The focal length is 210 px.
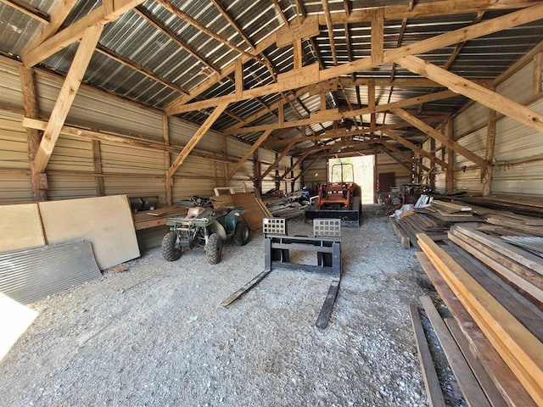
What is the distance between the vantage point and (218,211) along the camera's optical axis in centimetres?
467

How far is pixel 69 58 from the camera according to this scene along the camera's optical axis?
3650 mm

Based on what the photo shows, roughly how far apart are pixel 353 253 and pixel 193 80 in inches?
209

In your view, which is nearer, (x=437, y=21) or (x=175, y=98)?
(x=437, y=21)

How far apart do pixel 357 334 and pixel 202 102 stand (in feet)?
18.4

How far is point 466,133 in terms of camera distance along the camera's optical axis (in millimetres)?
6246

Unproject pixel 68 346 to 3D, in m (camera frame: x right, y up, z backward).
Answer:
(-1.81, -1.27, -1.88)

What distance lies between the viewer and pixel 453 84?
10.5ft

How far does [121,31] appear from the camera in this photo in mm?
3477

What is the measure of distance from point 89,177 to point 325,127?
11.3 metres

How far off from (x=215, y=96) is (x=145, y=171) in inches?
112

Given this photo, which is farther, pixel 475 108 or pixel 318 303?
pixel 475 108

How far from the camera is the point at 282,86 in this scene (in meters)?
4.27

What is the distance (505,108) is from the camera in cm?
303

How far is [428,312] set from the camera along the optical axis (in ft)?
6.47

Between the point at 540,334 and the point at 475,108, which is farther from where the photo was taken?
the point at 475,108

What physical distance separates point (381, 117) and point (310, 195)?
18.8 ft

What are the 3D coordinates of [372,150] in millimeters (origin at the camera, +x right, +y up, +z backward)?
(6887, 3602, -14336)

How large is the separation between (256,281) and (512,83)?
20.6 feet

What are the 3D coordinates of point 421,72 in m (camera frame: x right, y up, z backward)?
(2.34, 2.05, -3.30)

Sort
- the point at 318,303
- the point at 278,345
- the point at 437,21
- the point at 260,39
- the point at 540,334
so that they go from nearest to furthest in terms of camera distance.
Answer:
1. the point at 540,334
2. the point at 278,345
3. the point at 318,303
4. the point at 437,21
5. the point at 260,39

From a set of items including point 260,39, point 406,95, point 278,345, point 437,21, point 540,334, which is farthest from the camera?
point 406,95

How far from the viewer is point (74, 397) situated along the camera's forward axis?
1.41 m
